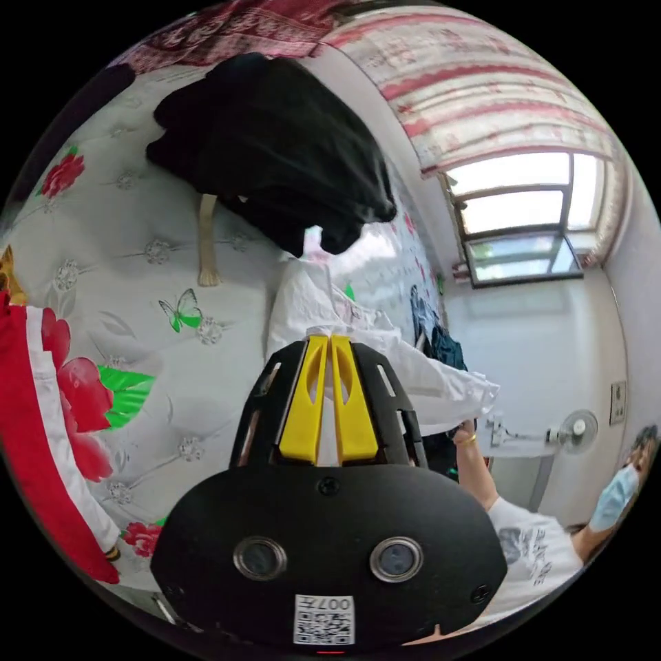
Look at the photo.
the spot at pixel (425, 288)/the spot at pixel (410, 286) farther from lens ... the spot at pixel (425, 288)
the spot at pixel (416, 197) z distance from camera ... 159 cm
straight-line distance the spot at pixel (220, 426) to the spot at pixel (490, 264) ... 320 cm
